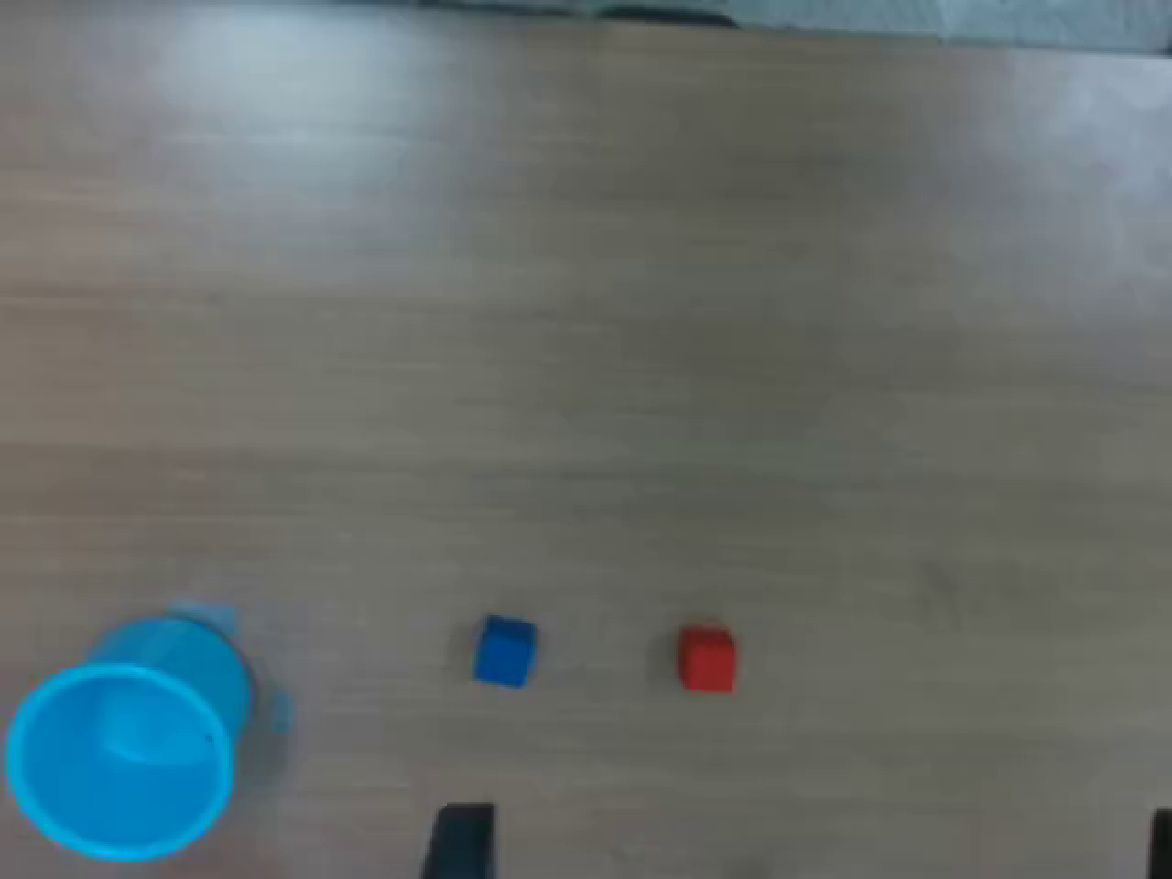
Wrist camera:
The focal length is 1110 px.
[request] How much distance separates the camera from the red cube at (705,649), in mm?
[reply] 564 millimeters.
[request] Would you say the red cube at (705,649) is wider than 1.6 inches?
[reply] No.
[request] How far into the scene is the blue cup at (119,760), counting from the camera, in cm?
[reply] 57.6 centimeters.
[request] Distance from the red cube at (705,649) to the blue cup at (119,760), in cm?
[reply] 30.3 centimeters.
